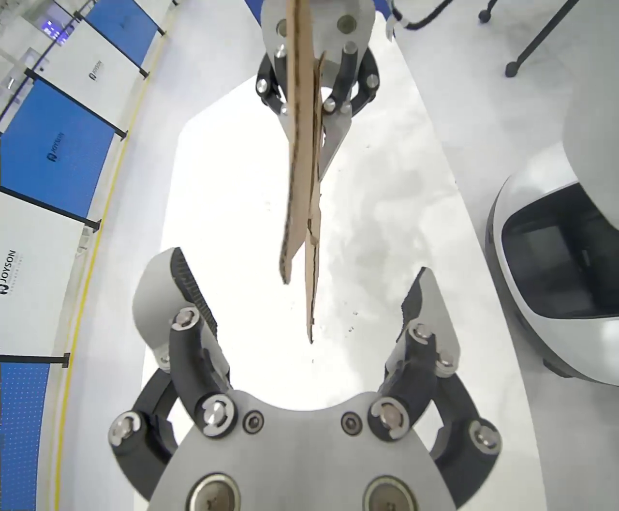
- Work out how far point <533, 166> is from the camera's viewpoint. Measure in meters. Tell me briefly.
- Around 0.53m.
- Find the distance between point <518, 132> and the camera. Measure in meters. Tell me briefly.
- About 0.86m from the camera.
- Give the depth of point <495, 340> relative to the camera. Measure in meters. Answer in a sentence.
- It's roughly 0.22m from the lens.
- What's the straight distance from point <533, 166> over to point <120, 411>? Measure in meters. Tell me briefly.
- approx 2.43m
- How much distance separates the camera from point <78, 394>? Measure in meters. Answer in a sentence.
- That's 1.81m.
